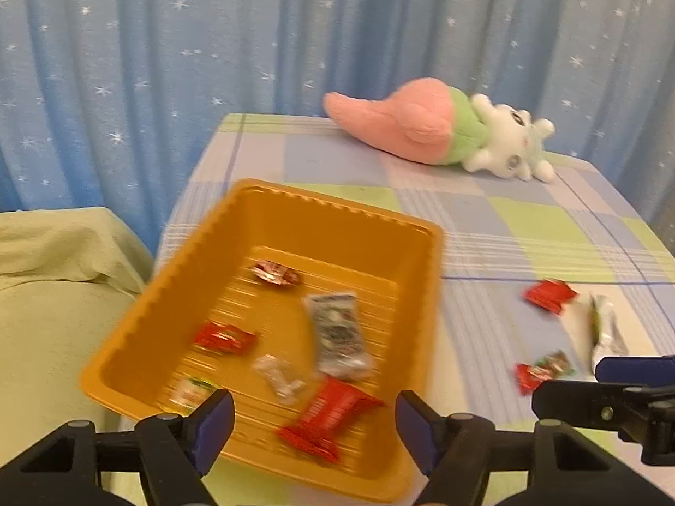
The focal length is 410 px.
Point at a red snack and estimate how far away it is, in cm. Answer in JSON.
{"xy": [339, 402], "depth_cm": 27.3}
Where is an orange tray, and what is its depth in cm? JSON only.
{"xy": [381, 254], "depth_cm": 40.3}
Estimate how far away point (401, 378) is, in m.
0.278
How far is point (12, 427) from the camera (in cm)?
56.4
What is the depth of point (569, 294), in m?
0.402
